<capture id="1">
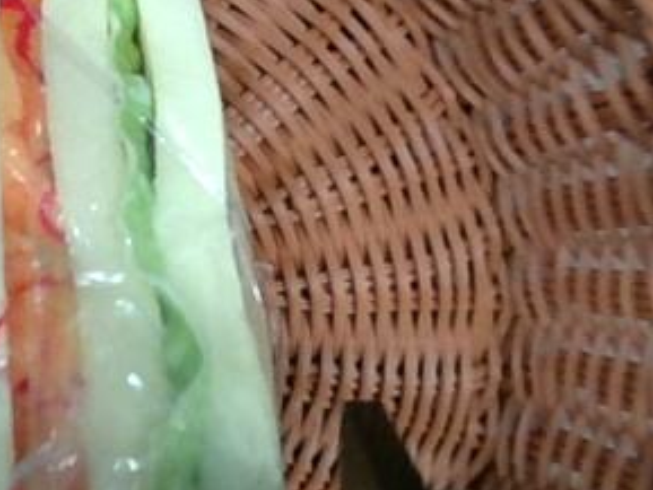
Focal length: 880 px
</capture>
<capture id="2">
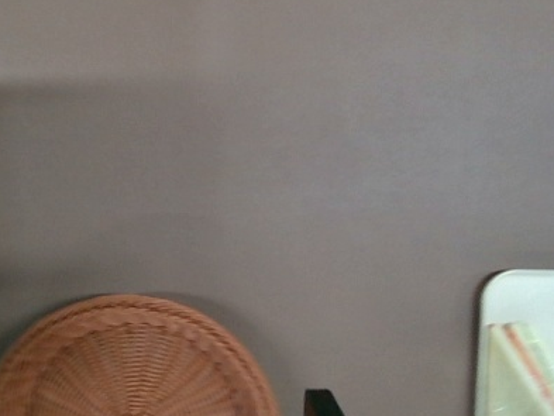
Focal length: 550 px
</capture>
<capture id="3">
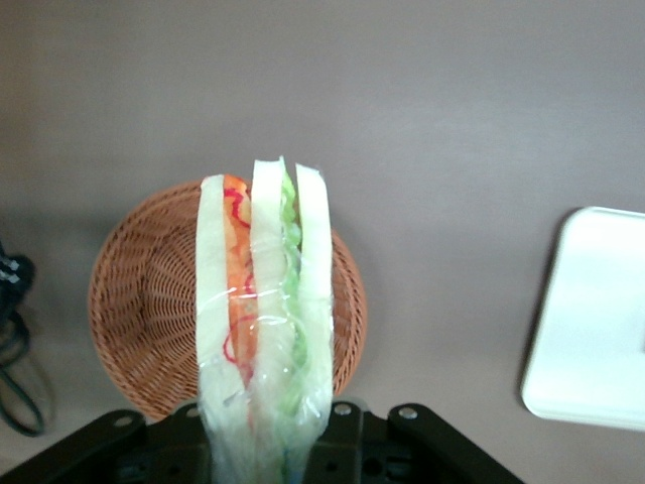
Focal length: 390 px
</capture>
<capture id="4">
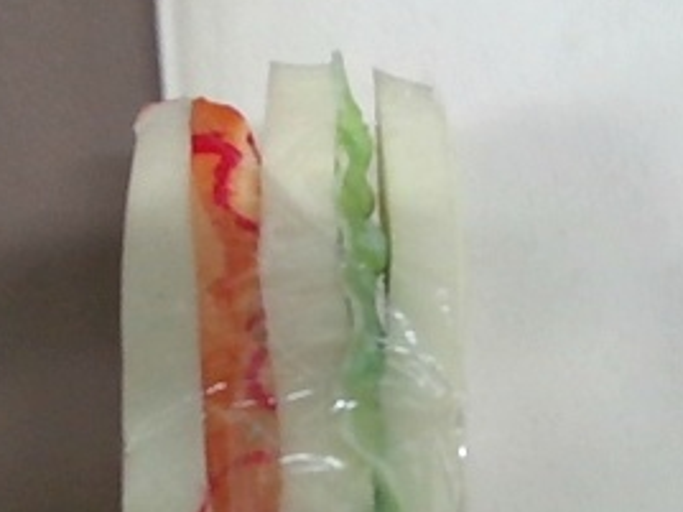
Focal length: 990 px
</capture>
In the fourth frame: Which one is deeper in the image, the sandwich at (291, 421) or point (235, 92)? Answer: point (235, 92)
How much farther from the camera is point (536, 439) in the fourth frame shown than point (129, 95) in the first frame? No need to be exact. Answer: 0.10 metres
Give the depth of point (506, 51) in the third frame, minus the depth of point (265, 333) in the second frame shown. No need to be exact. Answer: -0.15 metres
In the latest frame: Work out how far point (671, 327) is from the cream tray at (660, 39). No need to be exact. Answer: 0.07 metres
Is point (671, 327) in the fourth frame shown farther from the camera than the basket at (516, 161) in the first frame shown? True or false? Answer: true
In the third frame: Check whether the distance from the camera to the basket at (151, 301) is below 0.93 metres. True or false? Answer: true
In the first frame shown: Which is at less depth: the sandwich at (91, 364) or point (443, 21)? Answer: the sandwich at (91, 364)
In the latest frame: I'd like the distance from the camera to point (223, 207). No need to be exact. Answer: 0.15 metres
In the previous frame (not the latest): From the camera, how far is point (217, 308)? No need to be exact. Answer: 0.11 metres
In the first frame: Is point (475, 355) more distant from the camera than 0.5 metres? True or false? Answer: false
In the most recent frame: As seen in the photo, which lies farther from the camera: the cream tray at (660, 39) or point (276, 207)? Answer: the cream tray at (660, 39)
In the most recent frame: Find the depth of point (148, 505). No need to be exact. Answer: 0.13 metres
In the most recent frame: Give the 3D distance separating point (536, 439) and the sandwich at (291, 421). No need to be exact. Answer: 0.13 metres
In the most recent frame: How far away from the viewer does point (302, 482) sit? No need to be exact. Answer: 0.13 metres
